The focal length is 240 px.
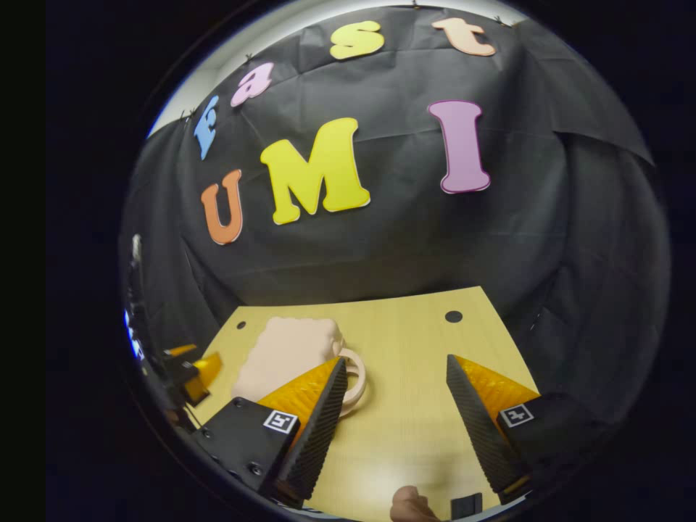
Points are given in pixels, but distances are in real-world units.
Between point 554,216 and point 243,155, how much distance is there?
115.7 centimetres

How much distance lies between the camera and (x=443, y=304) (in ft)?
2.406

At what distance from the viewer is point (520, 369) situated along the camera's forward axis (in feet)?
1.310

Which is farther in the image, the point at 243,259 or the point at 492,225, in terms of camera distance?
the point at 243,259

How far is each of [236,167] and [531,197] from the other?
1051 mm

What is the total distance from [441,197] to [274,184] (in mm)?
540

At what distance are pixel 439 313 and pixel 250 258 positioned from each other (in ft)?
2.460

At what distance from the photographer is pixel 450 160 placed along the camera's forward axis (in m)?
0.588

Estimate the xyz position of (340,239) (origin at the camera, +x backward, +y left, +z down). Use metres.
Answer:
(-0.772, 0.025, -0.080)

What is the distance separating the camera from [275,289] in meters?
0.947

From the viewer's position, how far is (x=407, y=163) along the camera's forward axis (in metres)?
0.616

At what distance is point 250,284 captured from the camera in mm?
974

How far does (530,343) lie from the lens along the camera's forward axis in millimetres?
863

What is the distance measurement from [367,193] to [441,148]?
0.869ft

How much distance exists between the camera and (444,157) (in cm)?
58.5

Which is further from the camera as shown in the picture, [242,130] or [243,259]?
[243,259]

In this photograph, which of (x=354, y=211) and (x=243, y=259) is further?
(x=243, y=259)

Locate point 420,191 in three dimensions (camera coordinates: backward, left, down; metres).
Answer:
(-0.641, -0.200, -0.234)

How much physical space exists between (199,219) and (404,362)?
105.0cm

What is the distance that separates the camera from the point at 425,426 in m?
0.357

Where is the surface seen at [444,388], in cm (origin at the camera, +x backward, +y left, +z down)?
(-43.7, -20.9, 32.7)
